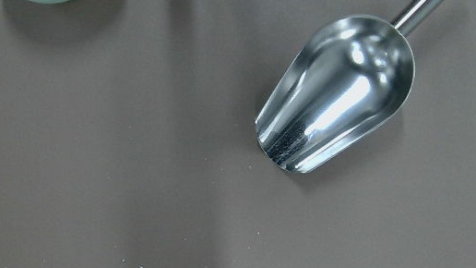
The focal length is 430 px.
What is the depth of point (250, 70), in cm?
41.1
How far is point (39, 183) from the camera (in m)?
0.43
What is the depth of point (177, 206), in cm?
41.2
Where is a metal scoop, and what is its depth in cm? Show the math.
Location: (349, 80)
Endpoints: (326, 26), (408, 93)
Size in the image = √((408 − 326)² + (93 − 26)²) = 106 px
Actual size ≈ 9.1 cm
Depth = focal length × actual size ÷ size in the image = 430 × 9.1 ÷ 106 = 36.9 cm
